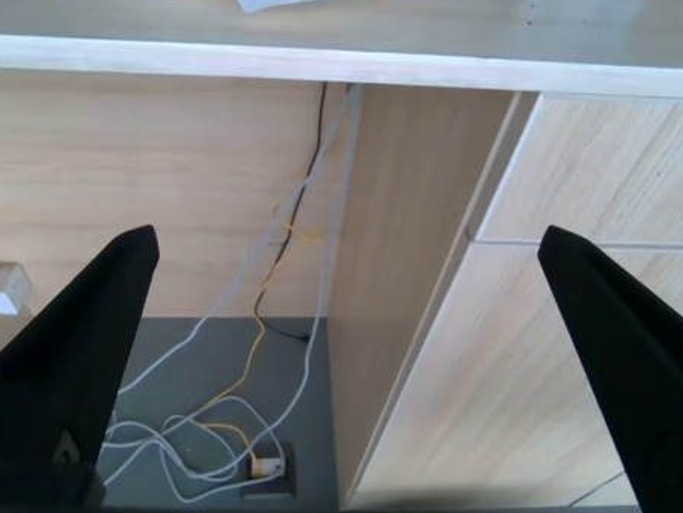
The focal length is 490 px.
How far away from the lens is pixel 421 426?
2.187ft

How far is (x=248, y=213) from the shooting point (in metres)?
1.018

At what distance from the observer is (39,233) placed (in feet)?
3.356

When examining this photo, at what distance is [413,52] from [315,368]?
39.14 inches

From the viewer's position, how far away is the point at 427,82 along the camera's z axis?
0.293 metres

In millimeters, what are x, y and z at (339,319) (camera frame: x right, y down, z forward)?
(-2, 133, 1054)

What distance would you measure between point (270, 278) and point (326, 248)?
6.30 inches

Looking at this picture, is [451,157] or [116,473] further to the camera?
[116,473]

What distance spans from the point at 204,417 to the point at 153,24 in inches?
38.48

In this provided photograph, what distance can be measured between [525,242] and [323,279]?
31.24 inches

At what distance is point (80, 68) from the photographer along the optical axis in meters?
0.269

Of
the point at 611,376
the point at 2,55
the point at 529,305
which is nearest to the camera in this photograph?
the point at 611,376

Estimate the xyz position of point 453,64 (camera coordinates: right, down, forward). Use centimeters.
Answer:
(6.2, -10.6, 28.8)

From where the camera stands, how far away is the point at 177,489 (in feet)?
3.317

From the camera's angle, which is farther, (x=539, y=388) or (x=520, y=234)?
(x=539, y=388)

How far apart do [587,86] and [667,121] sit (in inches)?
2.67

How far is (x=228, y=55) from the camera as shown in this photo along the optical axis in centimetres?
27.2

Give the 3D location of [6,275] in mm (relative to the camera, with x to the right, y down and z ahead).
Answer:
(-712, 41, 1051)

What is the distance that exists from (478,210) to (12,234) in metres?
1.001

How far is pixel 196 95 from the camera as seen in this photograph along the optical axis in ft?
2.713

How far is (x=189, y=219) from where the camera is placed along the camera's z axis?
1019 mm

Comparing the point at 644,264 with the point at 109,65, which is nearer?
the point at 109,65

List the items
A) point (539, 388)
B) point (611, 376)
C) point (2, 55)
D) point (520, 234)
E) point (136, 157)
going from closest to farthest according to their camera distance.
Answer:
point (611, 376) → point (2, 55) → point (520, 234) → point (539, 388) → point (136, 157)
